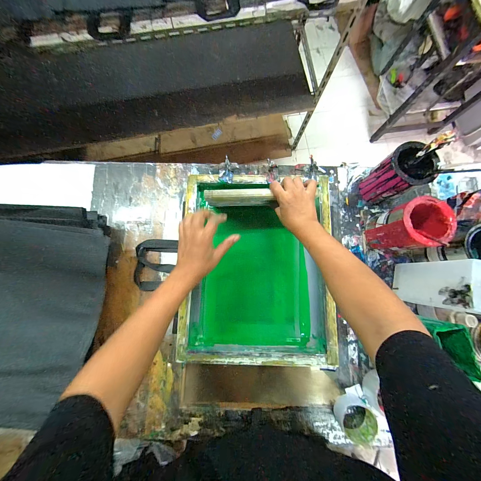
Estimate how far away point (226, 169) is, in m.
0.543
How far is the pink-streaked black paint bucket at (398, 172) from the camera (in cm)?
54.2
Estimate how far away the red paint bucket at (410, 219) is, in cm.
50.7
